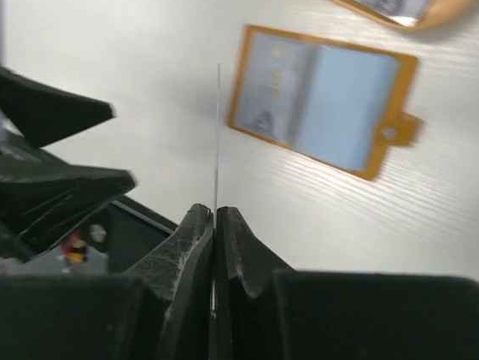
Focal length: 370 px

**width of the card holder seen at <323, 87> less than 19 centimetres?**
Yep.

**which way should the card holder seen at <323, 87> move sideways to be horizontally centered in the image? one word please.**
Left.

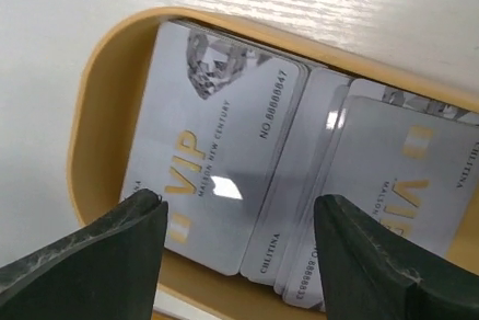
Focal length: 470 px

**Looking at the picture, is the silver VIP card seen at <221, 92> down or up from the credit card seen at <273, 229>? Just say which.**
Up.

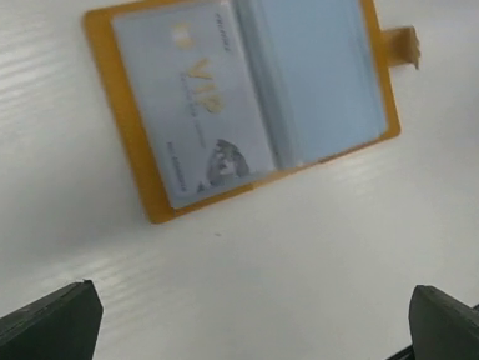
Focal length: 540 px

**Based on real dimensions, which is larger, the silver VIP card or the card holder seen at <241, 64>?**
The card holder.

